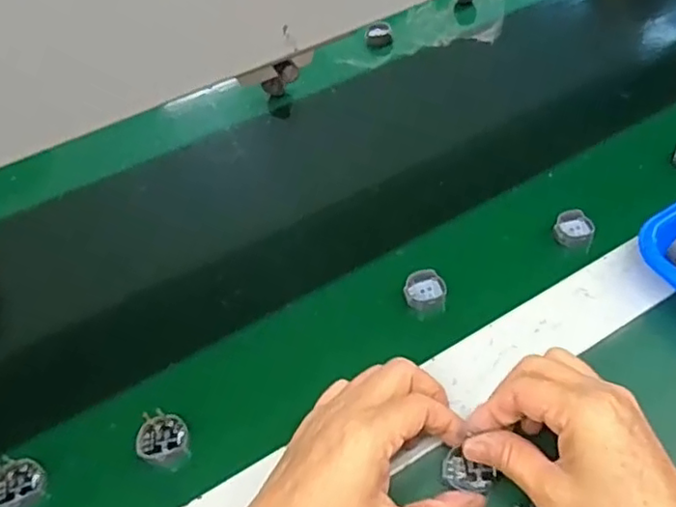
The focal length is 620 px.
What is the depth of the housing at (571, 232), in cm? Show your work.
Opposite edges: (552, 229), (595, 229)
Physical size ~ 3.3 cm
Size in pixels = 595 - 552 = 43 px
Depth = focal length * physical size / size in pixels = 620 * 3.3 / 43 = 47.6 cm
